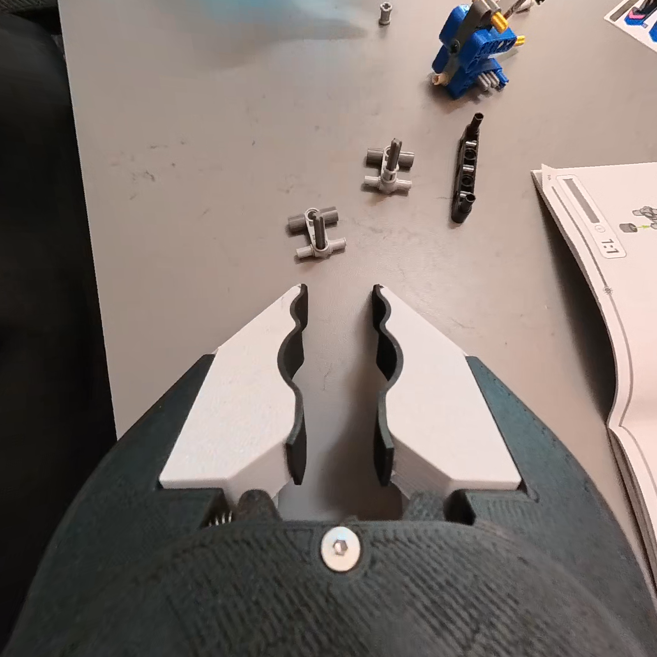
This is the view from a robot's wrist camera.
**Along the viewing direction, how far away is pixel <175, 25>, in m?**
Roughly 0.198 meters.

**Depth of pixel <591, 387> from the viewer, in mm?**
142 millimeters.

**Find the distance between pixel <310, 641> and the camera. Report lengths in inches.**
1.7 inches or so.

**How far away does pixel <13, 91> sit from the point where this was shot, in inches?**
Looks like 6.3 inches.

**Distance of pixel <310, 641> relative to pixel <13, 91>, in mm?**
About 243 millimeters, straight-line.

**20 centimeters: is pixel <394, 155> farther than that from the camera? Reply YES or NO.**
NO

